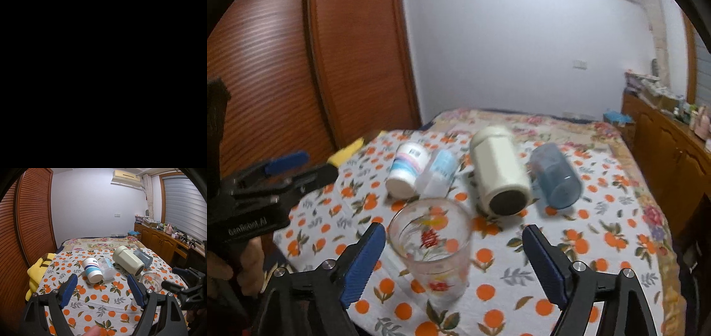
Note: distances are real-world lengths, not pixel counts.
Q1. What is the direct line distance between pixel (89, 255) and pixel (117, 261)?
A1. Looks like 0.18 metres.

Q2. Is the wooden sideboard at (159, 241) nearer the camera than the yellow plush at (37, 268), or is it the reverse?
A2. Closer: the yellow plush

Q3. What distance separates pixel (121, 228) from the camera?
A3. The depth is 2.26 metres.

